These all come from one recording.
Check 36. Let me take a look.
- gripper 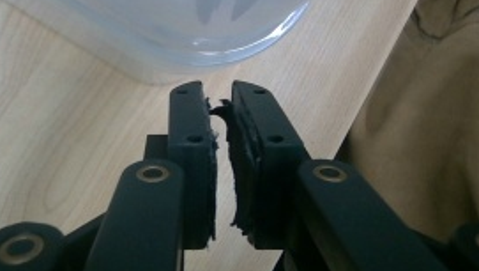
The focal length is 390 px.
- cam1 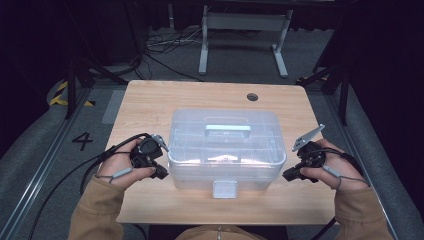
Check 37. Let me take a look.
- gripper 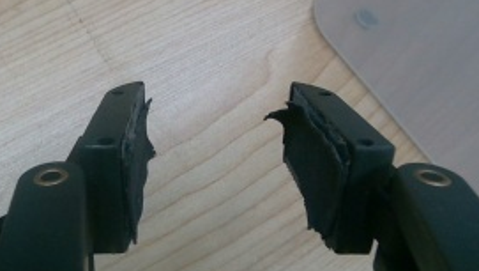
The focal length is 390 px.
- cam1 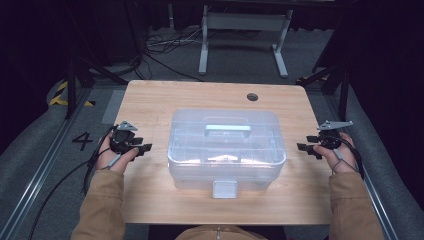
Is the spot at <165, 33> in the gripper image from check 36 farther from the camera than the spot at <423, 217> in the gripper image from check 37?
yes
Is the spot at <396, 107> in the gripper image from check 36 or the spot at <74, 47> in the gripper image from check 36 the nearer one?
the spot at <74, 47> in the gripper image from check 36
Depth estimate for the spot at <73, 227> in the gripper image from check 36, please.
around 19.9 centimeters
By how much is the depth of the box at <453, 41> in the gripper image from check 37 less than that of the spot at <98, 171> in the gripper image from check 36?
5.2 centimeters
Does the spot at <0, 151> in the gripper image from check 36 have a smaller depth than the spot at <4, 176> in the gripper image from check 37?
no
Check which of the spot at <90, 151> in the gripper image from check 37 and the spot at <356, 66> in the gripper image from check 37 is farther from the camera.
the spot at <356, 66> in the gripper image from check 37
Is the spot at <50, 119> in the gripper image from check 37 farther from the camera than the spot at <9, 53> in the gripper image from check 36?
no
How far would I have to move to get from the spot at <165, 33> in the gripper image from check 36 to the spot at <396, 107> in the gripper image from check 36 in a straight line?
around 15.3 centimeters
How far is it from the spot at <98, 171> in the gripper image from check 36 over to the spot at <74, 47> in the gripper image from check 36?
around 6.8 centimeters
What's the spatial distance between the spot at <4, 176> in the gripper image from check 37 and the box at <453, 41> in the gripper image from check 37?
around 18.0 centimeters
